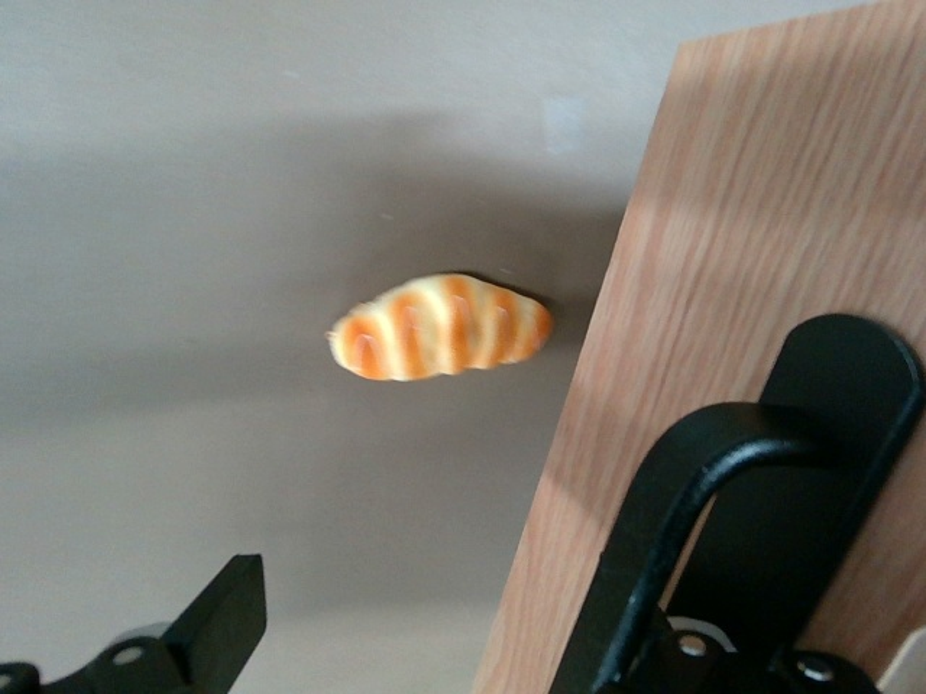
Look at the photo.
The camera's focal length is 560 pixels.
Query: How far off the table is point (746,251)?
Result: 23 centimeters
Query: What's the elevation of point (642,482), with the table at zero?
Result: 25 centimeters
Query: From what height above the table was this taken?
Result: 34 centimeters
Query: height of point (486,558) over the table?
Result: 0 centimeters
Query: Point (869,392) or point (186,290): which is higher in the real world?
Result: point (869,392)
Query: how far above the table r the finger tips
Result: 21 centimeters
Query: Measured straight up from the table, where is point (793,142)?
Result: 23 centimeters
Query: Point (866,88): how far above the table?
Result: 24 centimeters
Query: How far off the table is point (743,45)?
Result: 20 centimeters
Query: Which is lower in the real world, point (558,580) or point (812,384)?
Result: point (558,580)
